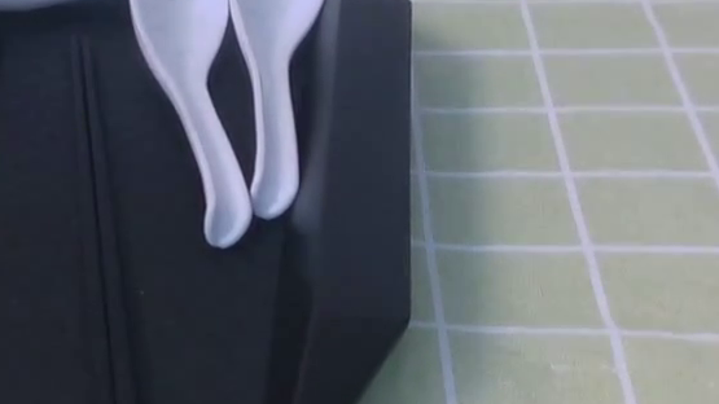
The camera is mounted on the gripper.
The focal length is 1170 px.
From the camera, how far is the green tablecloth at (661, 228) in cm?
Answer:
That's 40.2 centimetres.
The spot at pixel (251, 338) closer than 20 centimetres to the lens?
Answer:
Nope
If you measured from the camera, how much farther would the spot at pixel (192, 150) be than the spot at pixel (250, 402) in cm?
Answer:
My estimate is 9.2 centimetres.
